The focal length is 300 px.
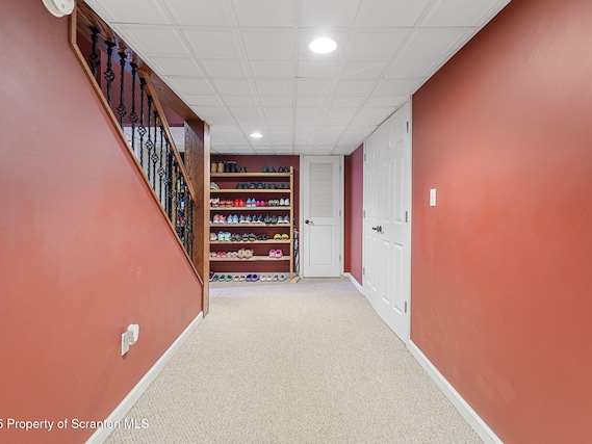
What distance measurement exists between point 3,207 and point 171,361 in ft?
5.83

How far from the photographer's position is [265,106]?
2.76 m

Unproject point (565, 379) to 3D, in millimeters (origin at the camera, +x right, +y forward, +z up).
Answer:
(977, 1093, -569)

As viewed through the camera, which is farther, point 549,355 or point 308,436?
point 308,436

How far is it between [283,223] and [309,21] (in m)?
3.80

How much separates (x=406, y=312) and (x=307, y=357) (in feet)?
3.10

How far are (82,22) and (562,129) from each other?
220cm

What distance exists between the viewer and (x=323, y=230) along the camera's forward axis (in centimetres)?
531

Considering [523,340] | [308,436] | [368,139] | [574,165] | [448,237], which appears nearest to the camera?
[574,165]

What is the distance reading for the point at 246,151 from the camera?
497cm

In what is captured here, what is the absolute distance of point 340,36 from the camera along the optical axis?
5.35 ft

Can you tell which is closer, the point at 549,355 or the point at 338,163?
the point at 549,355

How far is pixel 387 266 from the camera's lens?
126 inches

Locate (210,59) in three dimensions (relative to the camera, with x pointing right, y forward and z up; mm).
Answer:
(-535, 1905, 1019)

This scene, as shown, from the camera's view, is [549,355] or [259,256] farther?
[259,256]

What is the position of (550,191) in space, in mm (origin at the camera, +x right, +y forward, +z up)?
(977, 1156, 116)

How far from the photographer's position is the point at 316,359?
2.41 meters

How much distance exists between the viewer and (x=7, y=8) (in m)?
1.03

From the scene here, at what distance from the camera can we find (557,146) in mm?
1127

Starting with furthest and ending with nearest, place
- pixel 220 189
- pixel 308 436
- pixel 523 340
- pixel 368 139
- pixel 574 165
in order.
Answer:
1. pixel 220 189
2. pixel 368 139
3. pixel 308 436
4. pixel 523 340
5. pixel 574 165

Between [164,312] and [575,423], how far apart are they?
2.36 m

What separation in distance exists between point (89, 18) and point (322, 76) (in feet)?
4.42

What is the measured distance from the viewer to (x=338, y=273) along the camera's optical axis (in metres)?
5.34
